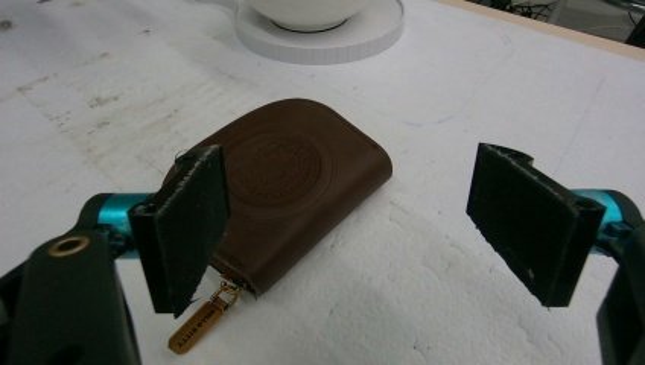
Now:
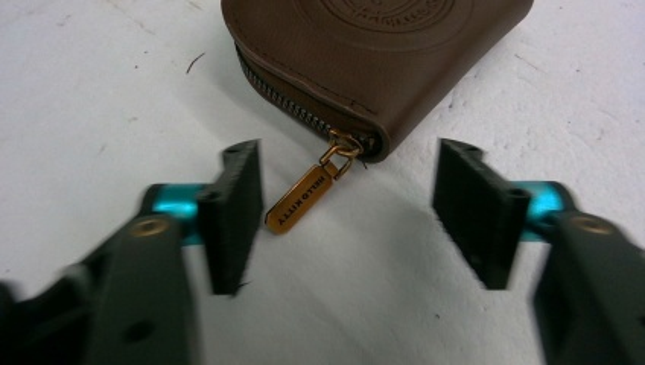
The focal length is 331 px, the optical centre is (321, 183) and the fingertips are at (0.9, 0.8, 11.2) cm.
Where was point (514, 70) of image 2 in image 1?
[388, 214]
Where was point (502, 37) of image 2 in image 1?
[374, 191]
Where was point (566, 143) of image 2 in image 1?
[419, 275]
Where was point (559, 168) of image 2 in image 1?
[408, 296]
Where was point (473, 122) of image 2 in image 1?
[346, 259]
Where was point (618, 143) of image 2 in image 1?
[462, 274]
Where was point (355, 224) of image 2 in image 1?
[238, 346]
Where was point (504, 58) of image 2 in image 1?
[381, 204]
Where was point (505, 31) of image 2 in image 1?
[374, 187]
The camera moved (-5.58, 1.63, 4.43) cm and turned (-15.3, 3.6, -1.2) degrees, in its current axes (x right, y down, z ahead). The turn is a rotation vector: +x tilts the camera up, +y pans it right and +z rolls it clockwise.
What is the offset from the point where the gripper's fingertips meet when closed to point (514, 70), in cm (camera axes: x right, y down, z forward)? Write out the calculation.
Match in image 1: (388, 214)
Lens distortion: small
With the camera's turn undone = (388, 214) rotated by (15.3, -3.6, 1.2) degrees = (367, 126)
Disparity in x = 367 - 514 = -147 px
Pixels from centre = 367 - 321 = 46 px
Depth = (focal length · move right - pixels from centre · move ahead) / disparity = (331 · (-5.58) - 46 · 4.43) / (-147) = (-1846.98 - 203.78) / (-147) = -2050.76 / (-147) = 14.0 cm
Right of the camera = (x - centre x) · depth / focal length = (514 - 321) · 14.0 / 331 = 8.2 cm
Down from the camera = (y - centre y) · depth / focal length = (70 - 183) · 14.0 / 331 = -4.8 cm
From the fingertips = (right, down, depth) - fingertips = (8.2, -4.8, 14.0) - (0.9, 0.8, 11.2) = (7.3, -5.6, 2.8) cm
Is that point where the fingertips would close? no
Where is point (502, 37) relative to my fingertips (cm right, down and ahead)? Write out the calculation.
Match in image 1: (374, 191)
Lens distortion: small
With the camera's turn undone = (374, 191) rotated by (15.3, -3.6, 1.2) degrees = (355, 102)
Disparity in x = 355 - 502 = -147 px
Pixels from centre = 355 - 321 = 34 px
Depth = (focal length · move right - pixels from centre · move ahead) / disparity = (331 · (-5.58) - 34 · 4.43) / (-147) = (-1846.98 - 150.62) / (-147) = -1997.6 / (-147) = 13.6 cm
Right of the camera = (x - centre x) · depth / focal length = (502 - 321) · 13.6 / 331 = 7.4 cm
Down from the camera = (y - centre y) · depth / focal length = (37 - 183) · 13.6 / 331 = -6.0 cm
From the fingertips = (right, down, depth) - fingertips = (7.4, -6.0, 13.6) - (0.9, 0.8, 11.2) = (6.5, -6.8, 2.4) cm
Is that point where the fingertips would close? no
